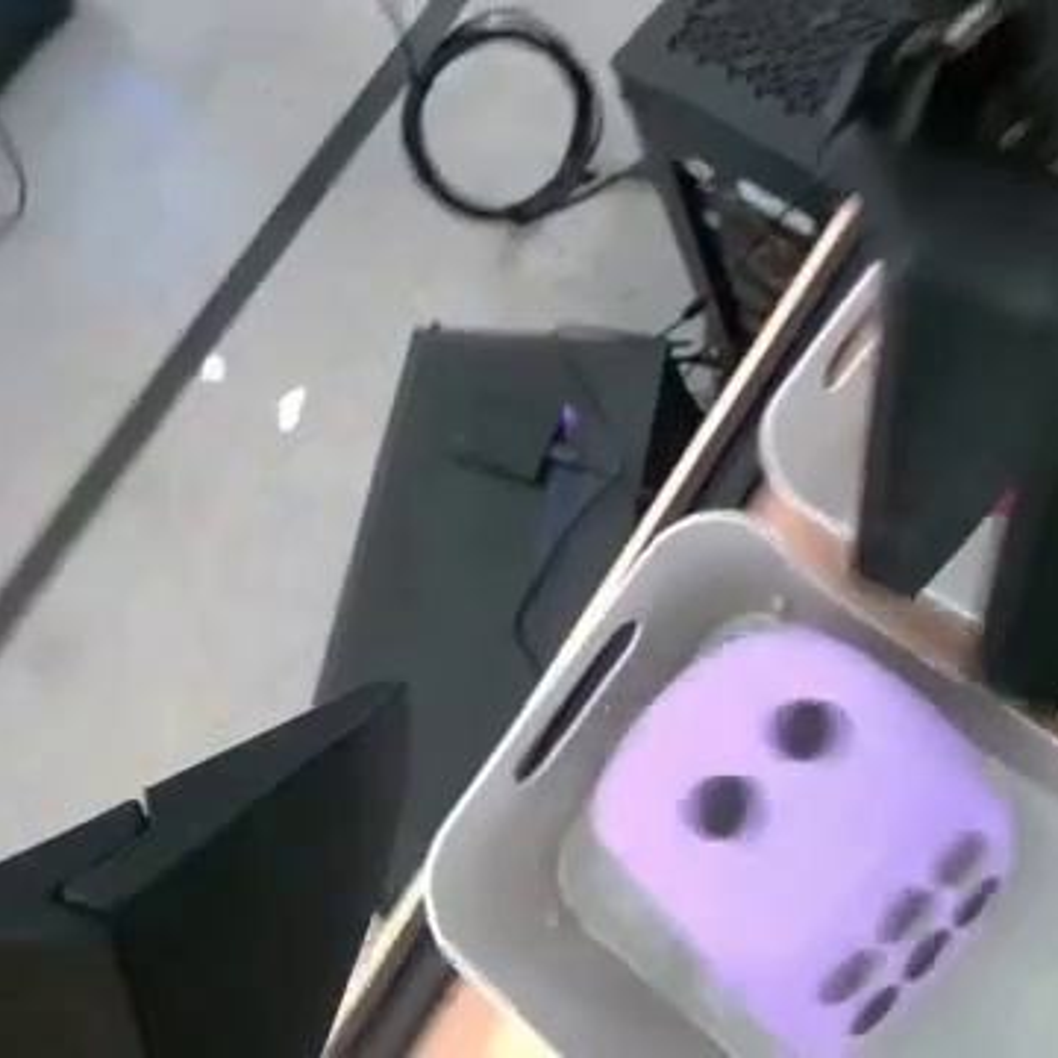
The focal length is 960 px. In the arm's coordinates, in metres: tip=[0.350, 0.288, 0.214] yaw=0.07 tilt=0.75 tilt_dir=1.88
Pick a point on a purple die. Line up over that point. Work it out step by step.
Purple die: at (800, 809)
Going straight down, the gripper lands at: (819, 807)
Gap right in the image ≈ -0.004 m
Gap up in the image ≈ -0.001 m
Image right, in the arm's axes = (cos(yaw), sin(yaw)) = (cos(0.07), sin(0.07)) = (0.998, 0.070)
Image up, in the arm's axes = (-sin(yaw), cos(yaw)) = (-0.070, 0.998)
Move = gap right × image right + gap up × image up = -0.004 × (0.998, 0.070) + (-0.001) × (-0.070, 0.998) = (-0.004, -0.001) m
Target = tip + move = (0.350, 0.288) + (-0.004, -0.001) = (0.346, 0.287) m
Length of the move = √((-0.004)² + (-0.001)²) = 0.004 m
Lined up to begin with (within 0.02 m)? 0.004 < 0.02, so yes
